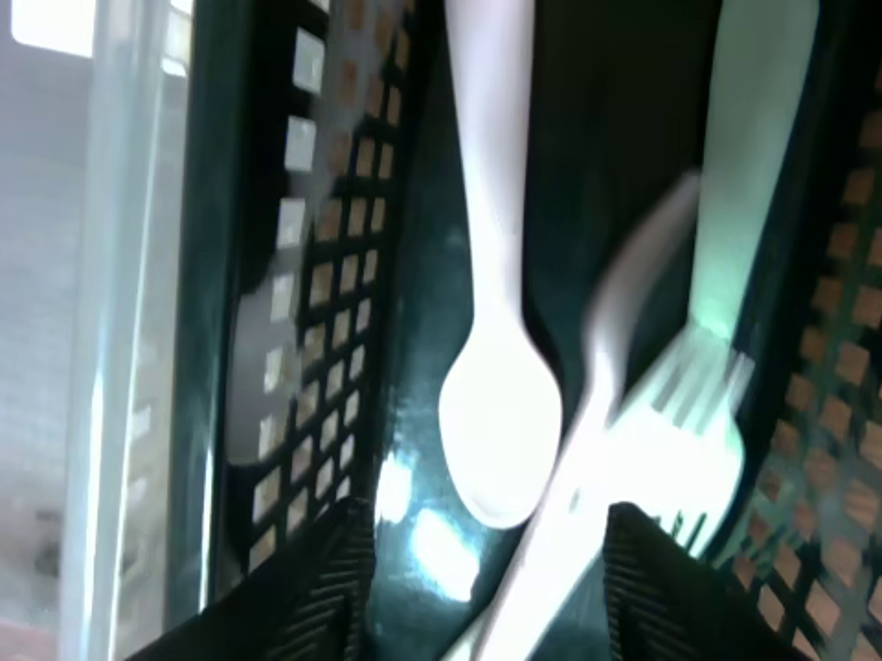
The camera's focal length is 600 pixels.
How far are the pincers' tips from the white spoon located at (500,410)?
A: 4.1 in
B: 5.8 in
C: 2.0 in
D: 2.9 in
Answer:
D
